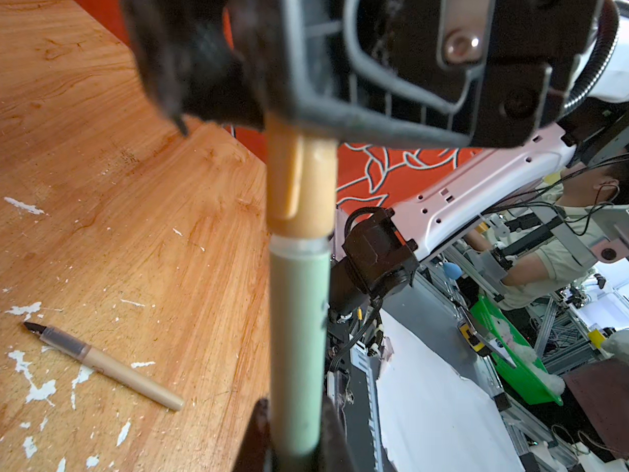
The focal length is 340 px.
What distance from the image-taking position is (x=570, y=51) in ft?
0.285

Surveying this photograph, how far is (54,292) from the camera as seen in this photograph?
247 mm

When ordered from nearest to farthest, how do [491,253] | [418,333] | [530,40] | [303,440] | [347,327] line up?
[303,440]
[530,40]
[347,327]
[418,333]
[491,253]

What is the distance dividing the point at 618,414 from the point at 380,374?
3.393 ft

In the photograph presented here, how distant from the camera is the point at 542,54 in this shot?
0.088 m

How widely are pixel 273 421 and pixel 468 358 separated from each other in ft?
2.649

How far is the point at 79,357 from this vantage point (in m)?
0.230

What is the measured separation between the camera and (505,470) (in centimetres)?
58.9

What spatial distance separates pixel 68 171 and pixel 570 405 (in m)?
1.556

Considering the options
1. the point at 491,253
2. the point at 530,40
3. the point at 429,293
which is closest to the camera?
the point at 530,40

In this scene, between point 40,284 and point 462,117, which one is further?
point 40,284

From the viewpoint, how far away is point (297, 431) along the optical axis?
0.067m

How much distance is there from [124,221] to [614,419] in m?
1.398

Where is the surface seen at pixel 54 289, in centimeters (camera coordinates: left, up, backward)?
(19.9, -3.8, -24.8)

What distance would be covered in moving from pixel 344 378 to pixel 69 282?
0.317m

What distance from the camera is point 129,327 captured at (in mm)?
274

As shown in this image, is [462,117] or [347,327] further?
[347,327]

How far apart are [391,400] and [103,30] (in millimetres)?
679

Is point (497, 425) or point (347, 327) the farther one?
point (497, 425)

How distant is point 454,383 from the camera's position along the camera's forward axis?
2.124 feet

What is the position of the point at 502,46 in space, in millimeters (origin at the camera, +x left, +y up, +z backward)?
(-47, 45, -89)

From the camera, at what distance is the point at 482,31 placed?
80 millimetres

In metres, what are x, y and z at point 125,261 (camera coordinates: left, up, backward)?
(0.176, -0.022, -0.306)
